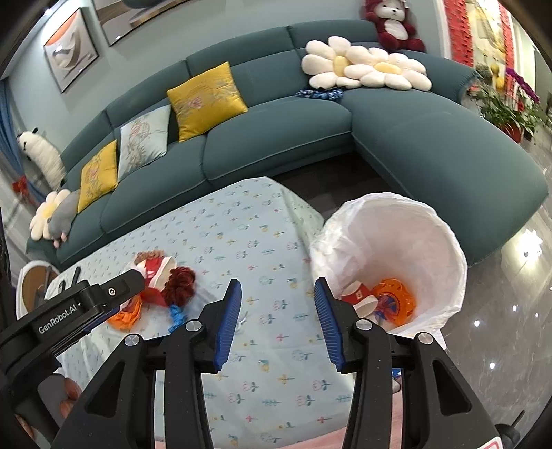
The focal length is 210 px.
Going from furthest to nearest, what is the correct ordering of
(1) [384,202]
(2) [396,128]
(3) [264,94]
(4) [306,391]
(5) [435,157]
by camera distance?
(3) [264,94], (2) [396,128], (5) [435,157], (1) [384,202], (4) [306,391]

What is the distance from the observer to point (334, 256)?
36.5 cm

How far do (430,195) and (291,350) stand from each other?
0.532m

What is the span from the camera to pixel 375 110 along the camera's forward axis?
0.743m

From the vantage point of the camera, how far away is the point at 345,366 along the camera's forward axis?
65mm

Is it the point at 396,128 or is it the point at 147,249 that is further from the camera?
the point at 396,128

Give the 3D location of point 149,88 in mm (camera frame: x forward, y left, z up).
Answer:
(1045, 894, 1003)

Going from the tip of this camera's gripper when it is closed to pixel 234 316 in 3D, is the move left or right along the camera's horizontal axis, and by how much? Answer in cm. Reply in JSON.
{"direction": "left", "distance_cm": 2.3}

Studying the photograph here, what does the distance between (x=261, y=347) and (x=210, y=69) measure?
1.533 metres

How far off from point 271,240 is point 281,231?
0.025 meters

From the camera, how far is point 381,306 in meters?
0.436

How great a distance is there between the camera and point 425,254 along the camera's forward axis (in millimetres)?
354

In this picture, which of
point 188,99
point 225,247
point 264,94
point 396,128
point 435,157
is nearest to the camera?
point 225,247

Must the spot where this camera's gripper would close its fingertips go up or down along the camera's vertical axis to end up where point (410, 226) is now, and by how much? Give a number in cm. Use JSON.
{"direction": "up", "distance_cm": 4.8}

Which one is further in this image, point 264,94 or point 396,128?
point 264,94

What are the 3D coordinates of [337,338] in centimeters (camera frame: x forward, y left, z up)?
(7.6, -2.4, -4.2)

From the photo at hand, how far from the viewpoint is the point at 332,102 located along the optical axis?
0.901 meters

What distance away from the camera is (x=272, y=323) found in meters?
0.305

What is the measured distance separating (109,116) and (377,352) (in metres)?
1.904

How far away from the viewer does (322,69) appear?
1046 millimetres

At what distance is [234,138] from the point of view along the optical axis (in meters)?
0.901

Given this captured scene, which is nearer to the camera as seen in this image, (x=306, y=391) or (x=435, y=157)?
(x=306, y=391)

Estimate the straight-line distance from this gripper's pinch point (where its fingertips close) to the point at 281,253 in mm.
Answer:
255

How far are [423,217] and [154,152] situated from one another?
126.7 cm

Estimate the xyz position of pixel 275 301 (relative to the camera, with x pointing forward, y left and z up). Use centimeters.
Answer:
(32.9, 0.4, -10.9)

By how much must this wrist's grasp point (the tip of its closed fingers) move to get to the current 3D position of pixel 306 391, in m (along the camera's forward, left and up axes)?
(0.098, -0.038, -0.178)

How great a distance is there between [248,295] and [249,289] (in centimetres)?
1.2
